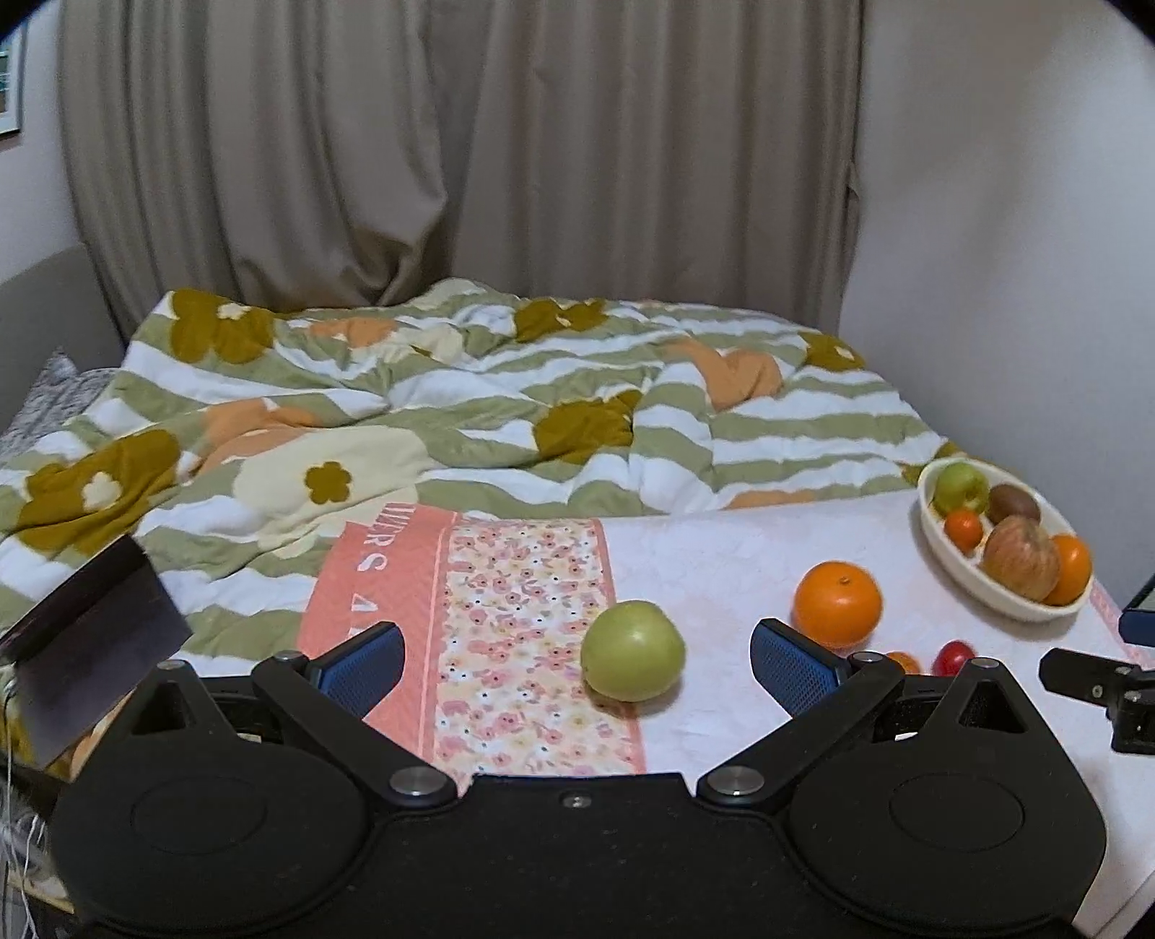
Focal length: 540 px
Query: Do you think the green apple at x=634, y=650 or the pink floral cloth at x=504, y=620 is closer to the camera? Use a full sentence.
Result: In the comparison between the green apple at x=634, y=650 and the pink floral cloth at x=504, y=620, the closer to the camera is the green apple.
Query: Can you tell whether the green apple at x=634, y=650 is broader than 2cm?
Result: yes
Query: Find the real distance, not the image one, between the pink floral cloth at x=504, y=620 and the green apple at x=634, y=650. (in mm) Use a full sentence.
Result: The green apple at x=634, y=650 lies at a distance from the pink floral cloth at x=504, y=620 of about 95mm.
